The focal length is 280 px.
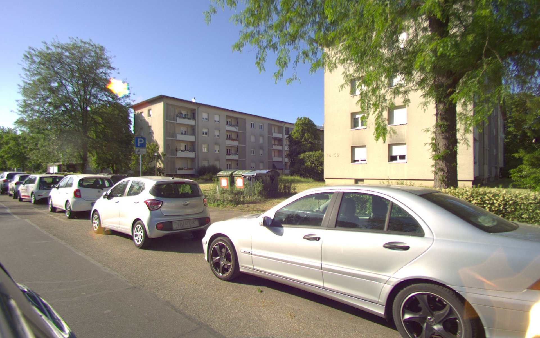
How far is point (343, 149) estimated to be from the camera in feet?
78.2

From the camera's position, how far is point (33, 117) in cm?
3389

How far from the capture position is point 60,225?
8.60 meters

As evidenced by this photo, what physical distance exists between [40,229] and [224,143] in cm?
4586

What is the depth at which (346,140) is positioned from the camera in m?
23.6

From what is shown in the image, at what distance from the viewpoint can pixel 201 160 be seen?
49247mm

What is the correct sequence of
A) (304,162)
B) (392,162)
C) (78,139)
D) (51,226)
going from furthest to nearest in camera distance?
(304,162), (78,139), (392,162), (51,226)

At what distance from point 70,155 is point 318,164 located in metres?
33.7

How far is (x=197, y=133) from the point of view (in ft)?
160

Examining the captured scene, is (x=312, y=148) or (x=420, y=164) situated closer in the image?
(x=420, y=164)

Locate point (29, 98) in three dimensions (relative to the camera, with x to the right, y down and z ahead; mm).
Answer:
(-26047, -7459, 30995)

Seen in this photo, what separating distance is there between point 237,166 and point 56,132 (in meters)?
31.5

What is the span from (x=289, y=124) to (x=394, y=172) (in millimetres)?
48795

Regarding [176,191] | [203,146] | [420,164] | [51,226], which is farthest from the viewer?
[203,146]

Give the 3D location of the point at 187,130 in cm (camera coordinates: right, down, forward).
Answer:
(-1371, -642, 4897)

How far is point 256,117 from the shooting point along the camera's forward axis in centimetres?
5975

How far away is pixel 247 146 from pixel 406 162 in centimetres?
4018

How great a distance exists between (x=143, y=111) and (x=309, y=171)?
30.3 meters

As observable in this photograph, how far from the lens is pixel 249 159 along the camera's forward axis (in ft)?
191

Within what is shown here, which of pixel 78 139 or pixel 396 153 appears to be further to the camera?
pixel 78 139

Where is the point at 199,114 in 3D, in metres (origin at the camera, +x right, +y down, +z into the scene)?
(-11.61, -9.08, 49.15)

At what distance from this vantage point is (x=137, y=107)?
50014mm

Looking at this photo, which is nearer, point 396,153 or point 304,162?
point 396,153
